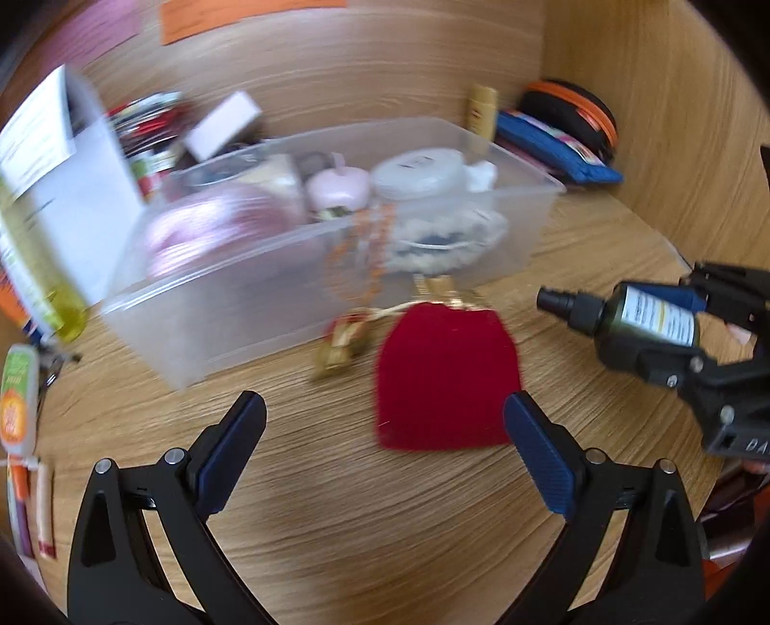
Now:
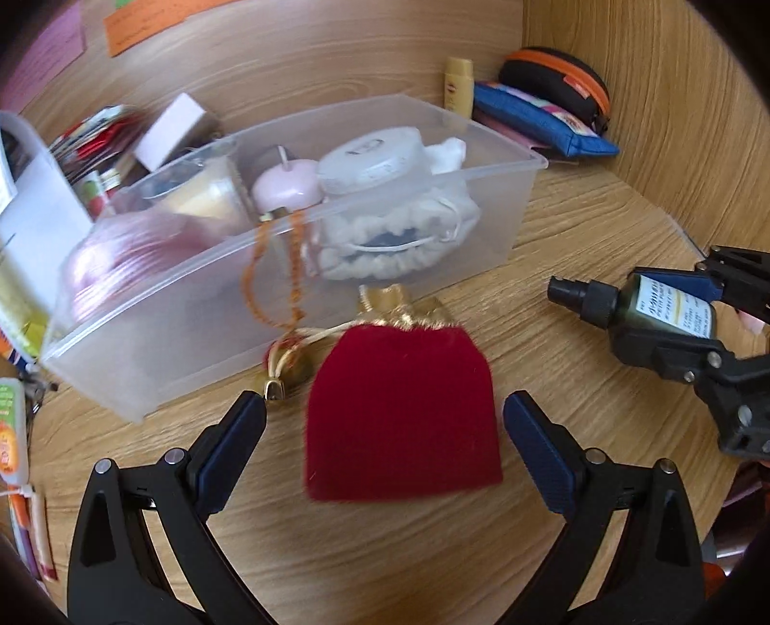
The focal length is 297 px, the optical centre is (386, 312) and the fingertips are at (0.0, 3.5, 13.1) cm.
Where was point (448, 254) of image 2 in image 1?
[483, 257]
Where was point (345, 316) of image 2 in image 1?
[401, 299]
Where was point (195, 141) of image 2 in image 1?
[246, 138]
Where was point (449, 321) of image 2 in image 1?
[487, 307]
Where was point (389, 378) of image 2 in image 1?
[446, 345]
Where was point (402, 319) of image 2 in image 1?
[452, 302]
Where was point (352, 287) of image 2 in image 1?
[403, 277]
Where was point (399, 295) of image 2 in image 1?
[449, 283]
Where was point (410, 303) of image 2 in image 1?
[457, 290]
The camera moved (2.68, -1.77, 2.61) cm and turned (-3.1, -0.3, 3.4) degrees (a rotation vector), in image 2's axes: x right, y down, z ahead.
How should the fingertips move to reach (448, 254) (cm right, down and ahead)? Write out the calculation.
In image 1: (483, 257)
Lens distortion: too large to triangulate
Estimated depth ≈ 14.4 cm
Right of the camera = (x - centre x) × depth / focal length = (448 - 386) × 14.4 / 297 = 3.0 cm
Down from the camera = (y - centre y) × depth / focal length = (254 - 312) × 14.4 / 297 = -2.8 cm
Offset = (right, down, depth) - fingertips = (3.0, -2.8, 14.4) - (0.0, 3.5, 13.1) = (3.0, -6.3, 1.3) cm
Would closing now pinch that exact spot? no
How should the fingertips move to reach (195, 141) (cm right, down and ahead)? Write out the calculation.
In image 1: (246, 138)
Lens distortion: too large to triangulate
Estimated depth ≈ 19.6 cm
Right of the camera ≈ -17.5 cm
Down from the camera ≈ -15.7 cm
Offset = (right, down, depth) - fingertips = (-17.5, -15.7, 19.6) - (0.0, 3.5, 13.1) = (-17.5, -19.2, 6.5) cm
Would closing now pinch that exact spot? no
